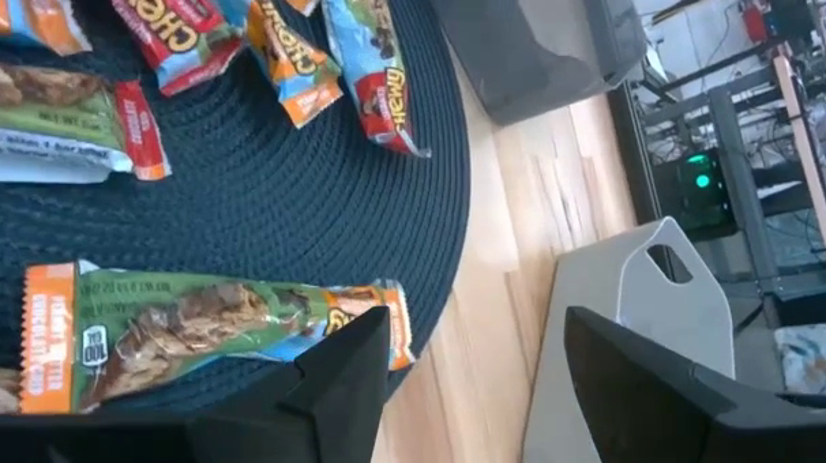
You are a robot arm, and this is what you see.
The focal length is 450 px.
my fingertips and the green-and-orange bar seen at 191,334, less than 0.2 m apart? Answer yes or no.
Answer: yes
